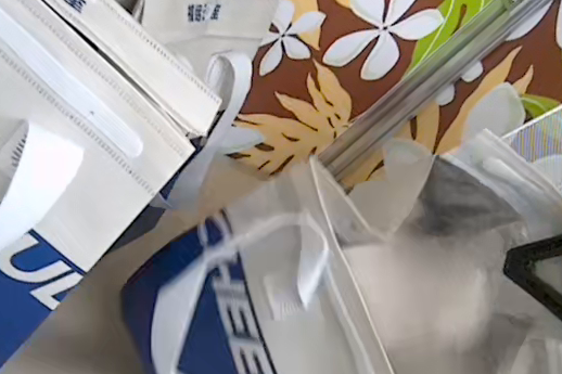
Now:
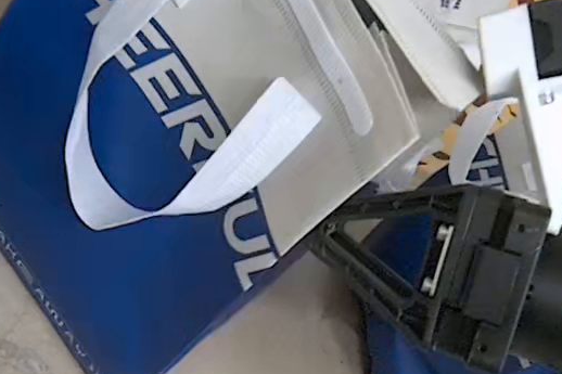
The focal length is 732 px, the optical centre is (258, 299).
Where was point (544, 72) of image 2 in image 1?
moved
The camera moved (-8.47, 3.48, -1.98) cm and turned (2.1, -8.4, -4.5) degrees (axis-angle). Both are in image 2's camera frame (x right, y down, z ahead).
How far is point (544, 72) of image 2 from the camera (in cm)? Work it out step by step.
Match in image 1: it moved, so can't triangulate
Depth by eye ≈ 29.8 cm
